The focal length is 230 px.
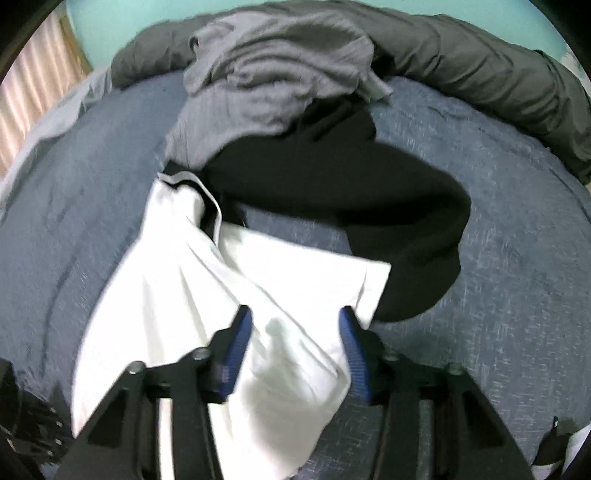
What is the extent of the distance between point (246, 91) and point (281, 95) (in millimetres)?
55

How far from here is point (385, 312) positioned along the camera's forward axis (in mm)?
149

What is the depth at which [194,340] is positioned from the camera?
144 millimetres

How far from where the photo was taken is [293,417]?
4.79 inches

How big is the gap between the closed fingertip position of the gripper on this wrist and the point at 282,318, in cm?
2.3

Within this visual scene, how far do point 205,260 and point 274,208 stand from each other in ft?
0.244

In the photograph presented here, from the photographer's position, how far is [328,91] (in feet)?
0.731

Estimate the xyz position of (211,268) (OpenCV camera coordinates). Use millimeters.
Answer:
(-64, 11, 162)

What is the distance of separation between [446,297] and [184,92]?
0.607 meters

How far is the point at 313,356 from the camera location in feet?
0.448

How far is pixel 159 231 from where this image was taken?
0.178 meters

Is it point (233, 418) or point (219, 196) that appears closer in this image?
point (233, 418)

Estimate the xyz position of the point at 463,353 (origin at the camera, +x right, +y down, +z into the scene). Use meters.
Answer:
(0.134, 0.080, 0.134)

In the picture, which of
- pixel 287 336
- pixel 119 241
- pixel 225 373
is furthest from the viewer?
pixel 119 241

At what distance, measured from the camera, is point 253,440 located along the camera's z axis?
11.1 centimetres

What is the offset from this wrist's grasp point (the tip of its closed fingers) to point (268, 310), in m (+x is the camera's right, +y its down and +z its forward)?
(-0.020, 0.002, 0.022)

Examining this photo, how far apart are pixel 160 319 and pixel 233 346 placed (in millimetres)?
106

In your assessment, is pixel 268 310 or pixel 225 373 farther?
pixel 268 310

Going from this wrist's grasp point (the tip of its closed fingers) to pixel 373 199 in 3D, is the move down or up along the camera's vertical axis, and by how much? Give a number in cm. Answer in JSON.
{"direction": "up", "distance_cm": 7.3}

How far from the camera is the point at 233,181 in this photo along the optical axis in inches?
7.67

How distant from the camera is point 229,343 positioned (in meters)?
0.087

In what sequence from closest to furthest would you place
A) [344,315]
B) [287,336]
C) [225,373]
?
1. [225,373]
2. [344,315]
3. [287,336]

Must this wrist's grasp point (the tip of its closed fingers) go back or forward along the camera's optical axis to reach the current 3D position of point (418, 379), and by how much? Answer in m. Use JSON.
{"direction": "back", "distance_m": 0.065}

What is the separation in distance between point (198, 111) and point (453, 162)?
341 mm

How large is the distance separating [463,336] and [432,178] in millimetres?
128

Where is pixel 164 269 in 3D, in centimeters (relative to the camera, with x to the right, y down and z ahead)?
(-11.0, 1.3, 16.5)

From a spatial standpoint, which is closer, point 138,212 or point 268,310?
point 268,310
